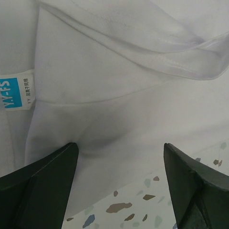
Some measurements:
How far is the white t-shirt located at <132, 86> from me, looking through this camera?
About 6.3 inches.
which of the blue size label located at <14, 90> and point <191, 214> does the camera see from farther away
It's the blue size label located at <14, 90>.
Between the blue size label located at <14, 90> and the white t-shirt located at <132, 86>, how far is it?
About 3.4 inches apart.
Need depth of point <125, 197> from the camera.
7.8 inches or so.
